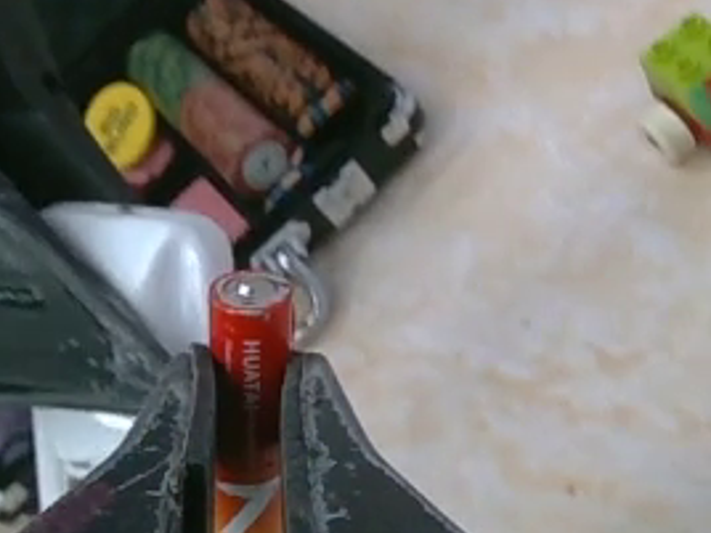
The estimated depth of the point at column 91, row 163 from the camera is 26.3 cm.
The distance from the camera to the point at column 441, row 38 comes out to 63.2 cm.
The distance separating the point at column 436, row 340 and the point at column 547, row 9 is roughly 19.6 cm.
